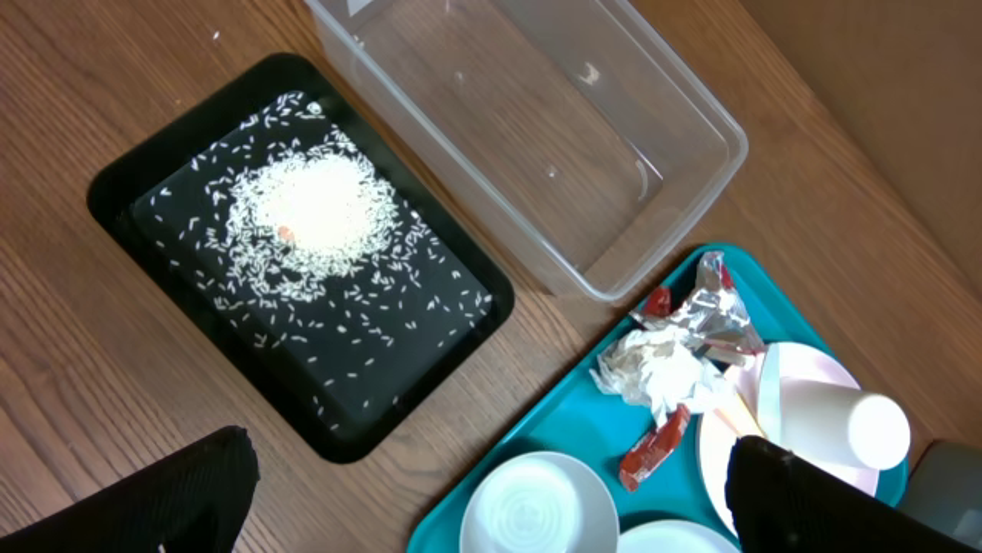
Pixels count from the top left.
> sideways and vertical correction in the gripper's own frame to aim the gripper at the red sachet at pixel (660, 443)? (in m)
0.141 m right, then 0.236 m down.
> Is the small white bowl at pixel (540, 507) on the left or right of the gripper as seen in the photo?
Right.
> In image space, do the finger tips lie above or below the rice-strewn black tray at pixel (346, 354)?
Below.
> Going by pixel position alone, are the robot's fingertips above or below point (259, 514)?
Above.
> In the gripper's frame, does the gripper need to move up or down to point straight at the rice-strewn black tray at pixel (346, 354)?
Down.
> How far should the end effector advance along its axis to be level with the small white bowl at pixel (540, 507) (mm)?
210 mm.
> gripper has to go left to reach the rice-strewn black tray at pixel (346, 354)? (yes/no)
Yes.
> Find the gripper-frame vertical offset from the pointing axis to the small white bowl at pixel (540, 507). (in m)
0.273 m down.
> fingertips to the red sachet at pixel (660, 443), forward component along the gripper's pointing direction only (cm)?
24.3 cm.
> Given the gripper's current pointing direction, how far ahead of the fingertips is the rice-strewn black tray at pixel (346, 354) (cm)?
25.5 cm.
